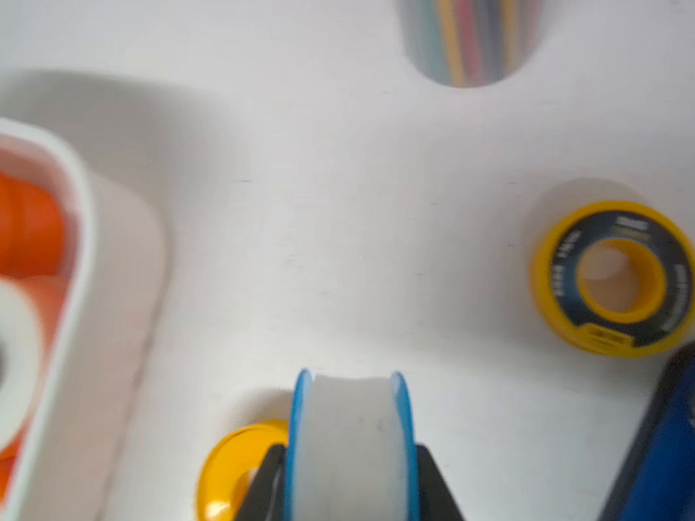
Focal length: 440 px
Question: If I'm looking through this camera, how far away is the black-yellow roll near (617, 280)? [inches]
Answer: About 7.0 inches.

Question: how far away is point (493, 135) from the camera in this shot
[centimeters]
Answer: About 19.8 centimeters.

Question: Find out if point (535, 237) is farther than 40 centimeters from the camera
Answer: No.

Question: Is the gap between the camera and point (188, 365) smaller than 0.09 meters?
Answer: No.

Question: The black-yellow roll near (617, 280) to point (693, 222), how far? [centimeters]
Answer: About 3.8 centimeters.

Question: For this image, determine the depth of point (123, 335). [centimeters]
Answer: About 19.1 centimeters.

